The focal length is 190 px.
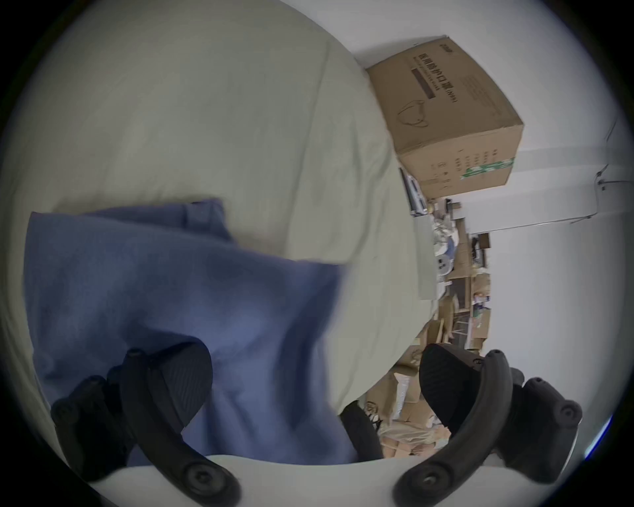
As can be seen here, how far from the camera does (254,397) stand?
11.6 cm

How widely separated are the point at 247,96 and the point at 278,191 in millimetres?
117

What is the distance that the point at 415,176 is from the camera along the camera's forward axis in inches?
26.43

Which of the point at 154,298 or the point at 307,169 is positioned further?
the point at 307,169

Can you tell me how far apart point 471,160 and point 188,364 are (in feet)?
2.854

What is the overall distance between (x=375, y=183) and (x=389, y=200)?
0.074 meters

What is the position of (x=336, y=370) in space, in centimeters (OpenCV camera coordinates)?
(2.5, 14.8, 20.8)

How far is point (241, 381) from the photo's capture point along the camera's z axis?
112mm

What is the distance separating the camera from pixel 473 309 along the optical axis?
1522mm

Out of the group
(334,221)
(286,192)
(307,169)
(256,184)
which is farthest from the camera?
(334,221)

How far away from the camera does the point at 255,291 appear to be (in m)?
0.116

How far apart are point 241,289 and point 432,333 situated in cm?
129.9

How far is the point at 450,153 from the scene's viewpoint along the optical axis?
48.6 centimetres

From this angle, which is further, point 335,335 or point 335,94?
point 335,94

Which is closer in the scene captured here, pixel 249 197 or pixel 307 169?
pixel 249 197

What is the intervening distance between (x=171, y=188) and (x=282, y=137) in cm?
12.8

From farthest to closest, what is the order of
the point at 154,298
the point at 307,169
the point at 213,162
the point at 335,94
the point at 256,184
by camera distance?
the point at 335,94
the point at 307,169
the point at 256,184
the point at 213,162
the point at 154,298

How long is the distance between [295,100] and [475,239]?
112.22 inches

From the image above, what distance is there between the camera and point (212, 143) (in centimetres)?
11.9

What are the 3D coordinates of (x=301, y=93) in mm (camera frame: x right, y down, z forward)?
(-23, -233, 205)

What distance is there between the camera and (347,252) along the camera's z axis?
242 mm

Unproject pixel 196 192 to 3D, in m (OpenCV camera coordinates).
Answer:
(-0.086, -0.044, 0.111)

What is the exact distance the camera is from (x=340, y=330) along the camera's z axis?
22.0 cm
